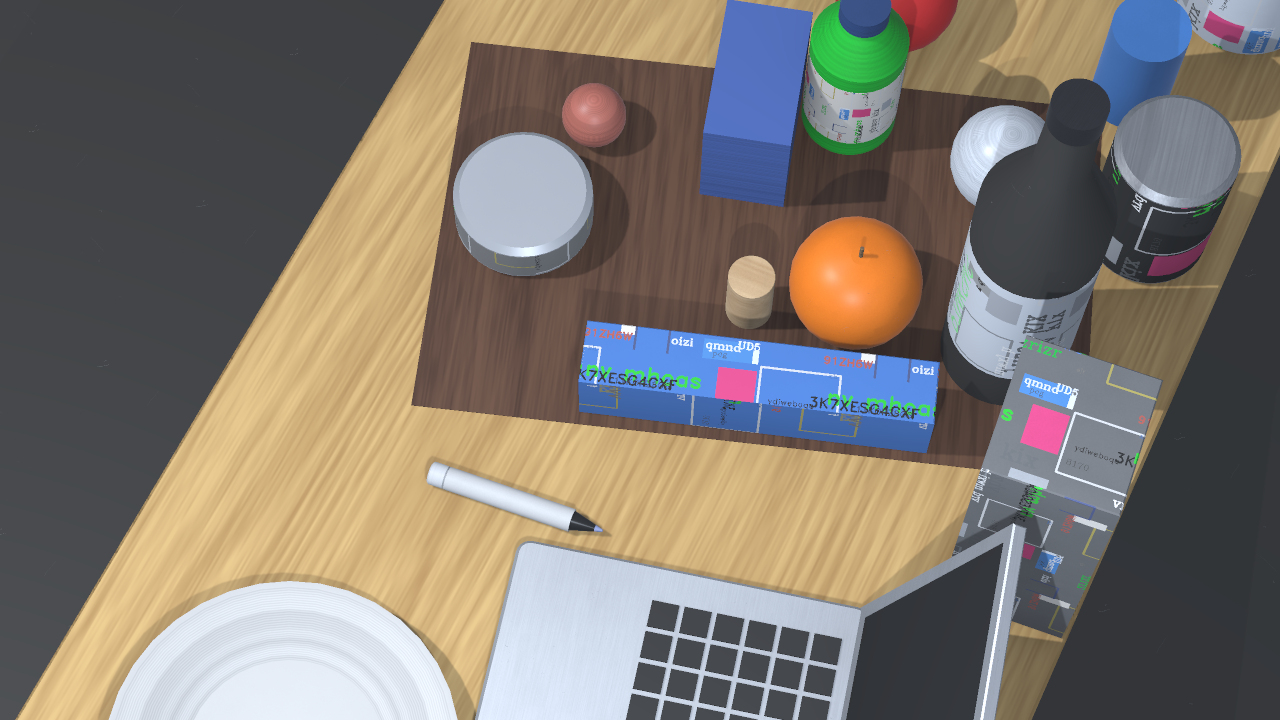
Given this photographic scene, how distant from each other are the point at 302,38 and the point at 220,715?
1.378m

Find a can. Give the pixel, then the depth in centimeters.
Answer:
(523, 203), 164.7 centimeters

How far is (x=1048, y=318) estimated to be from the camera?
59.88 inches

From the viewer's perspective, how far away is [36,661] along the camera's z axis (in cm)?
254.2

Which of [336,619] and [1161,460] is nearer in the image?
[336,619]

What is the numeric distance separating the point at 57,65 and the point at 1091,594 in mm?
1172

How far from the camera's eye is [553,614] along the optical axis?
1.566 metres

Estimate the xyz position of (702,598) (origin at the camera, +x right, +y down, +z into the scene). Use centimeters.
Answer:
(3.6, 13.7, 157.1)

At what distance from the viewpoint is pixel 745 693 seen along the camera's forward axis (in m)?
1.547

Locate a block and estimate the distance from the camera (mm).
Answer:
(754,102), 1625 mm

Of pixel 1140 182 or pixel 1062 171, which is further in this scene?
pixel 1140 182

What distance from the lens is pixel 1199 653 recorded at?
2554 mm

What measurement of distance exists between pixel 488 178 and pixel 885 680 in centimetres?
39.7

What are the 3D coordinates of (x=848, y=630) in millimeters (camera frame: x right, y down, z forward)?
(120, 155, 1564)

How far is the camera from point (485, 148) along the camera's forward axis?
166.1 centimetres

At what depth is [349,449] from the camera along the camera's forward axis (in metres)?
1.619

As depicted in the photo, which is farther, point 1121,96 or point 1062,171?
point 1121,96

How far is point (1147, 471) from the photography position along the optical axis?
262.8cm

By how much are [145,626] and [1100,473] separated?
0.558 m
